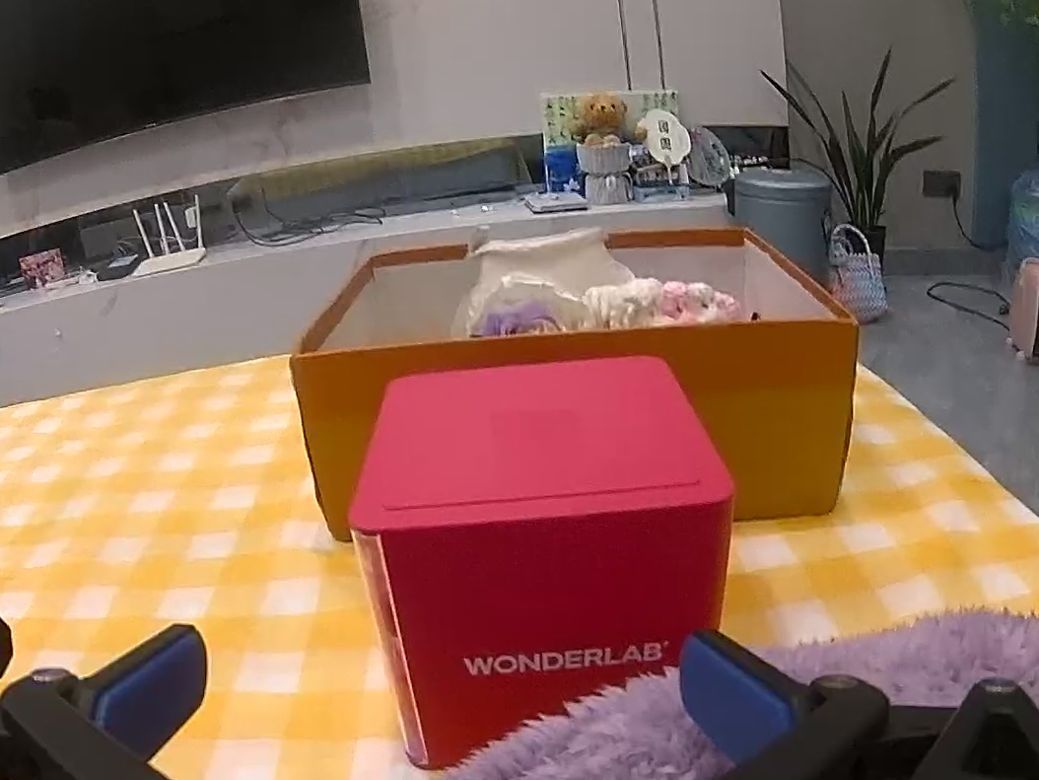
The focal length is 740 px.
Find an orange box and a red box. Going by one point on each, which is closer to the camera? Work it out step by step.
Orange box: at (783, 424), depth ≈ 34.8 cm
Red box: at (547, 543), depth ≈ 21.3 cm
Depths: 21.3 < 34.8
Closer to the camera: red box
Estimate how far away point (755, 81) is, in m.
1.751
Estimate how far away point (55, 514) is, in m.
0.480
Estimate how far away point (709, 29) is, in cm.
168.7
